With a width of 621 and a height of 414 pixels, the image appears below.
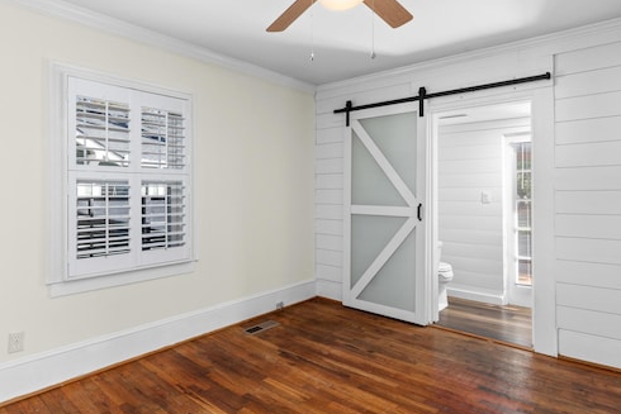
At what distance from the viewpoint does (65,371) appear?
2.60m

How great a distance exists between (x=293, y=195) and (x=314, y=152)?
699 millimetres

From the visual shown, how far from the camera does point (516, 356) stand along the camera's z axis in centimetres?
334

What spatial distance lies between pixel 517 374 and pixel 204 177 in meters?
3.06

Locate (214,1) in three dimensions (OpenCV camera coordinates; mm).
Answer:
(-669, -1414, 2716)

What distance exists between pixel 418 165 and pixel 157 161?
8.35 ft

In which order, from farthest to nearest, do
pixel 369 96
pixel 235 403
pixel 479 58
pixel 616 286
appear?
pixel 369 96, pixel 479 58, pixel 616 286, pixel 235 403

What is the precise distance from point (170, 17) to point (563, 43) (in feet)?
10.3

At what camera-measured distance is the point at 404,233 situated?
418 centimetres

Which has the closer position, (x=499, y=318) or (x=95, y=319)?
(x=95, y=319)

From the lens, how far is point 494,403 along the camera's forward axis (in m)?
2.56

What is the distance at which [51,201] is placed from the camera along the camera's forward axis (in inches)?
102

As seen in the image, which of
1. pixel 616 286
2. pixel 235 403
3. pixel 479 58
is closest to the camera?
pixel 235 403

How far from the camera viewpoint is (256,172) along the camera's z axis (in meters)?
4.20

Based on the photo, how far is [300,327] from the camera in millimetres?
3884

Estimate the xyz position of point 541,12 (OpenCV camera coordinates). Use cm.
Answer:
(165, -140, 301)

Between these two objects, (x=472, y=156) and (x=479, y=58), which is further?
(x=472, y=156)

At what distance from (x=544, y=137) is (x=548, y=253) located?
38.4 inches

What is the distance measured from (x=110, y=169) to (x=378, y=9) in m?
2.14

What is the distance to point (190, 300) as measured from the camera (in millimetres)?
3497

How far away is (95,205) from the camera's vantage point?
2776 mm

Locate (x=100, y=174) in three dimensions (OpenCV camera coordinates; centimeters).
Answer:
(-157, -24, 281)

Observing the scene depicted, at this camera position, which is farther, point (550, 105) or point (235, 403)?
point (550, 105)
